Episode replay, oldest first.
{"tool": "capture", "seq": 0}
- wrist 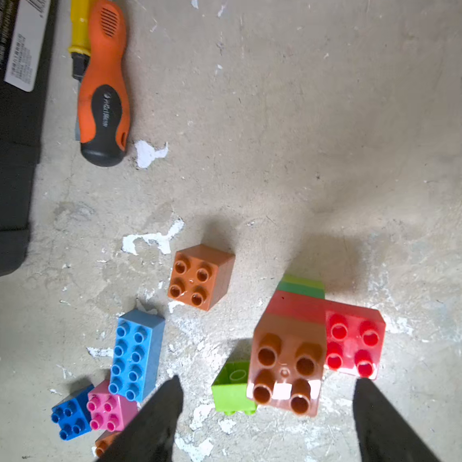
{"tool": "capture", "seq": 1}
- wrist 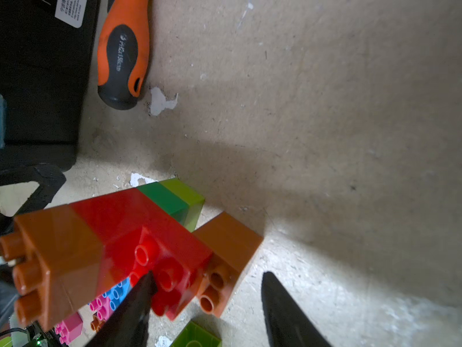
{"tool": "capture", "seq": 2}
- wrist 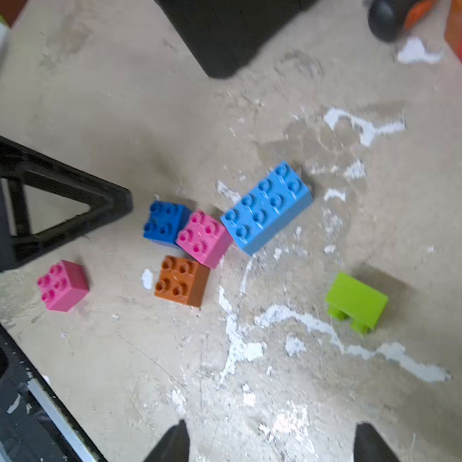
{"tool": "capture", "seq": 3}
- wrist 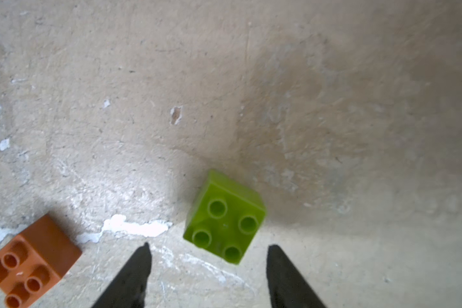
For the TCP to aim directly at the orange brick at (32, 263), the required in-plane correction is 93 mm to the left and 21 mm down.
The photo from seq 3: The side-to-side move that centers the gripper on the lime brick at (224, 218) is 7 mm to the right.
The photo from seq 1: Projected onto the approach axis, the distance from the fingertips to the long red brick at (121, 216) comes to 17 mm.
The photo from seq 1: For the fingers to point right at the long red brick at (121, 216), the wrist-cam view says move up.
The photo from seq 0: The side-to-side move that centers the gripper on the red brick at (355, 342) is 48 mm to the right.
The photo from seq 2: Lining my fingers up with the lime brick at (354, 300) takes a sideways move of 48 mm to the right.
